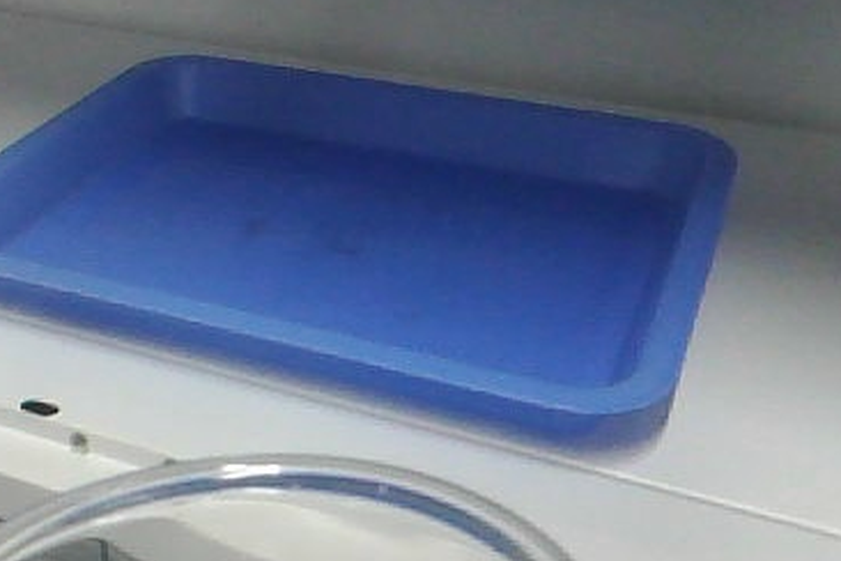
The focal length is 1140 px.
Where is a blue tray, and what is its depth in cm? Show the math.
Pixel: (311, 228)
Edges: (9, 146), (699, 301)
Apparent size = √((699 - 9)² + (301 - 146)²) = 707 px
Actual size ≈ 32.6 cm
Depth = focal length · actual size / apparent size = 1140 · 32.6 / 707 = 52.6 cm
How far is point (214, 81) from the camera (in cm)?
65.6
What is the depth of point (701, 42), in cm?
65.6
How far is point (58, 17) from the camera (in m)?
0.822
